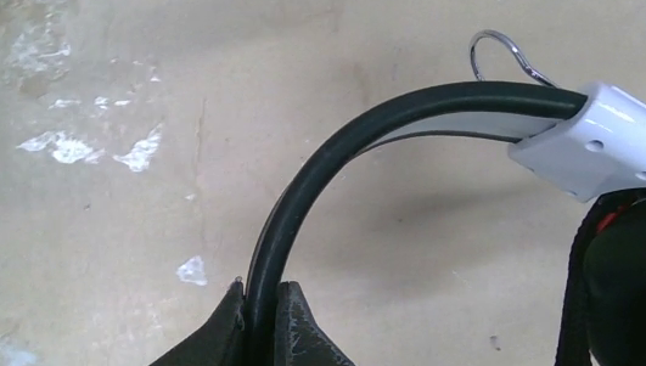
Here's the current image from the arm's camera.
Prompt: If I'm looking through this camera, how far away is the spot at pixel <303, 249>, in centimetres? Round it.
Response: 29

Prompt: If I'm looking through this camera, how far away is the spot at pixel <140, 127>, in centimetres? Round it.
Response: 27

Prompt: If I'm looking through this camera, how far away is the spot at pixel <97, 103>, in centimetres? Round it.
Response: 27

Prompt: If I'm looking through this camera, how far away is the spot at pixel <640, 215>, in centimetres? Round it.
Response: 15

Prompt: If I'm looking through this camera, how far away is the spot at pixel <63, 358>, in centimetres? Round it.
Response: 28

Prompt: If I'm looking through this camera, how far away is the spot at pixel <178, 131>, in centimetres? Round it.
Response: 27

